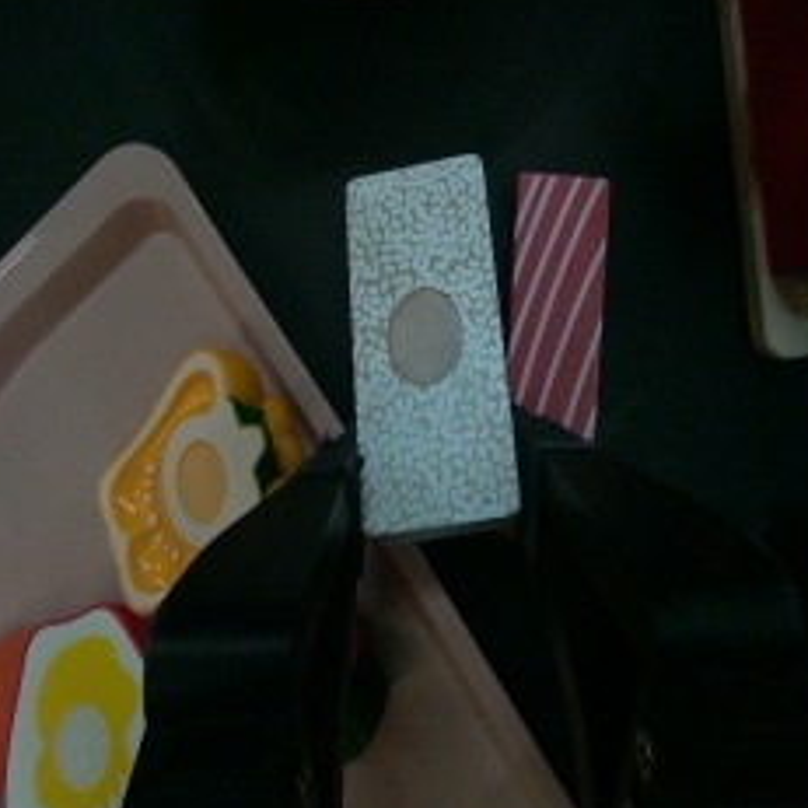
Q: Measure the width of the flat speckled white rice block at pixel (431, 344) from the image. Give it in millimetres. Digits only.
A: 33
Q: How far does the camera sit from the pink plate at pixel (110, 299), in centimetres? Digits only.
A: 17.3
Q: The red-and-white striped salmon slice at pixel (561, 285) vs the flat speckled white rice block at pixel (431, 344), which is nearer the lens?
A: flat speckled white rice block
